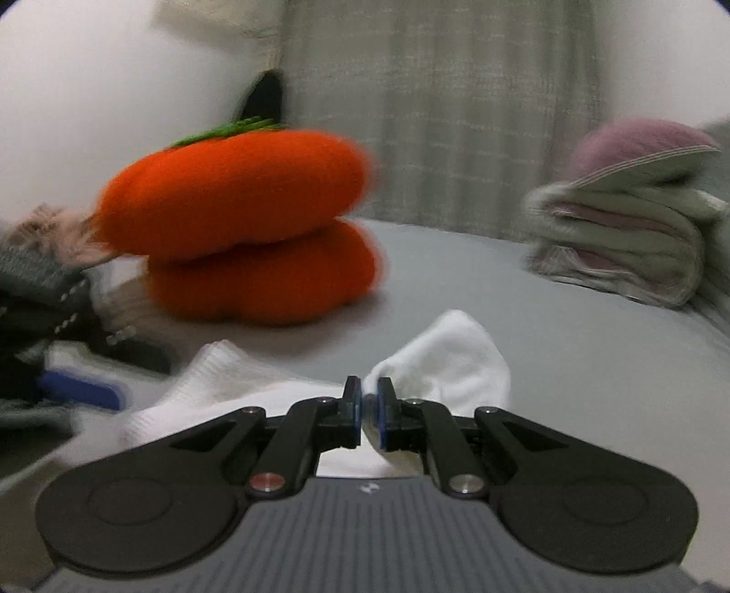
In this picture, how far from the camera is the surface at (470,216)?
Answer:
That's 203.5 cm.
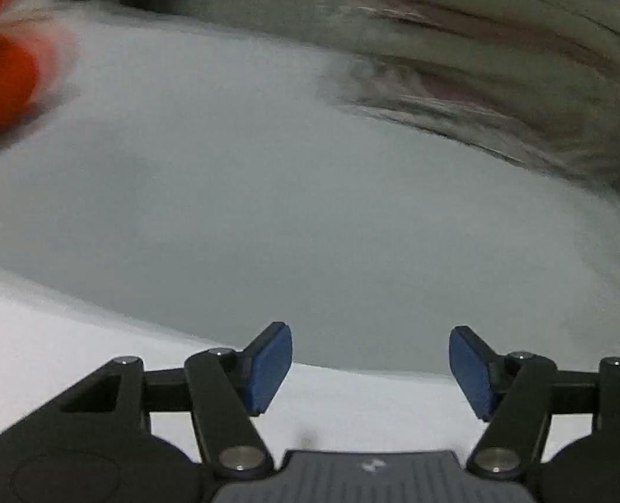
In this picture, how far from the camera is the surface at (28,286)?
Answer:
That's 22.3 cm.
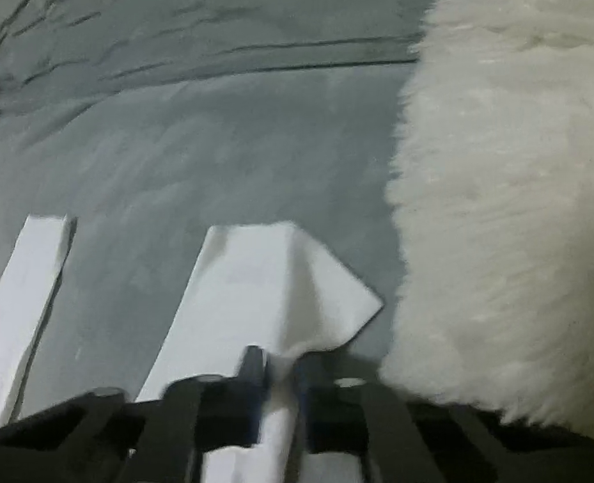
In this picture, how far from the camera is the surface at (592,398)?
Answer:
That's 6.9 cm.
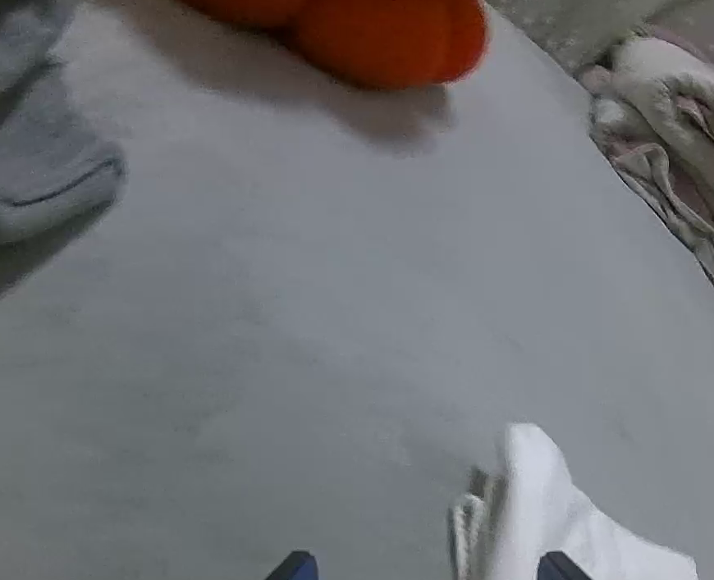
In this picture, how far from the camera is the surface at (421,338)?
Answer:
That's 23.1 cm.
